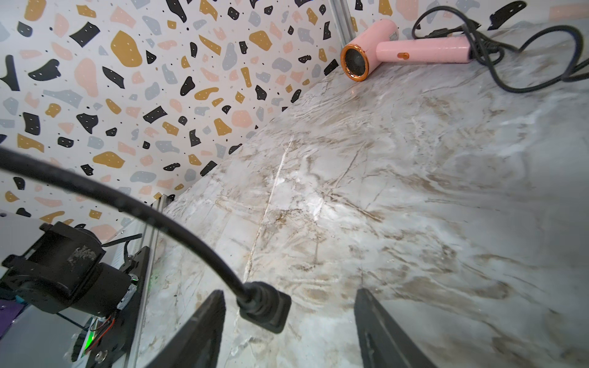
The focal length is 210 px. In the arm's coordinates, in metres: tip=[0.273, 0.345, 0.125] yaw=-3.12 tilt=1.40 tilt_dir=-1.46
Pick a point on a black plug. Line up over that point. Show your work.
Black plug: pixel (267, 308)
Where the gripper would land: (356, 365)
Offset right in the picture ~ -0.014 m
Offset up in the picture ~ -0.001 m
Picture right, in the arm's axes = (cos(yaw), sin(yaw)) = (cos(-3.12), sin(-3.12)) = (-1.000, -0.022)
Picture up, in the arm's axes = (-sin(yaw), cos(yaw)) = (0.022, -1.000)
Move = offset right * picture right + offset up * picture up = -0.014 * (-1.000, -0.022) + (-0.001) * (0.022, -1.000) = (0.014, 0.001) m
New position = tip + move = (0.273, 0.345) + (0.014, 0.001) = (0.287, 0.346) m
Distance to move = sqrt(0.014**2 + 0.001**2) = 0.014 m
Already lined up (within 0.02 m)? 0.014 < 0.02, so yes
